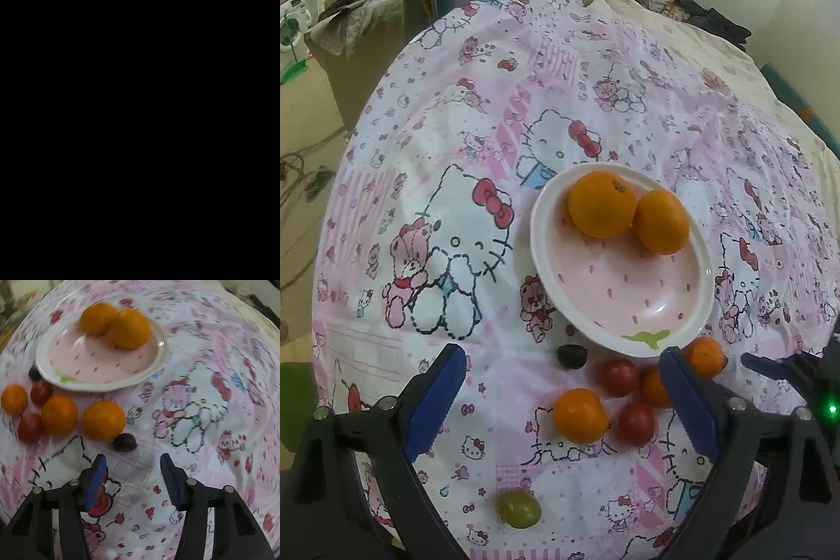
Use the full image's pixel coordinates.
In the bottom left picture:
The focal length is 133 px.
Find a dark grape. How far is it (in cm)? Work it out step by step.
Location: (123, 442)
Opposite edges: (111, 444), (136, 441)
Size in the image = √((136 − 111)² + (444 − 441)²) = 25 px
Physical size ≈ 2.5 cm
Distance = focal length × physical size ÷ size in the image = 133 × 2.5 ÷ 25 = 13.3 cm
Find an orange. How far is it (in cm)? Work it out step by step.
Location: (103, 421)
Opposite edges: (84, 433), (121, 408)
Size in the image = √((121 − 84)² + (433 − 408)²) = 45 px
Physical size ≈ 4.4 cm
Distance = focal length × physical size ÷ size in the image = 133 × 4.4 ÷ 45 = 13.0 cm
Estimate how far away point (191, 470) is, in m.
0.137
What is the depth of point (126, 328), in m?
0.142
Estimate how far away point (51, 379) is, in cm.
12.7
